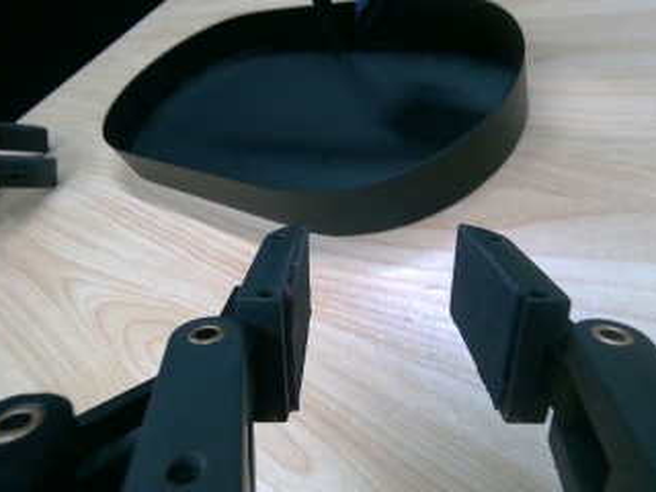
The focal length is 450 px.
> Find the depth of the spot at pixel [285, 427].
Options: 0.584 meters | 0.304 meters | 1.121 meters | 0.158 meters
0.158 meters
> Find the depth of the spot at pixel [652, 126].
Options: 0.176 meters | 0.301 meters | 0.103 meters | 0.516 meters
0.176 meters
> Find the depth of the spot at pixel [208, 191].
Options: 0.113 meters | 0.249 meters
0.249 meters
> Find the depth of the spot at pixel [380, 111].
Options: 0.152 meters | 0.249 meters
0.249 meters
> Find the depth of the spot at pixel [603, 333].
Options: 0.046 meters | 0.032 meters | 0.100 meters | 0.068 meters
0.068 meters
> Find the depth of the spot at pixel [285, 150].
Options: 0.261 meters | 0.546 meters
0.261 meters
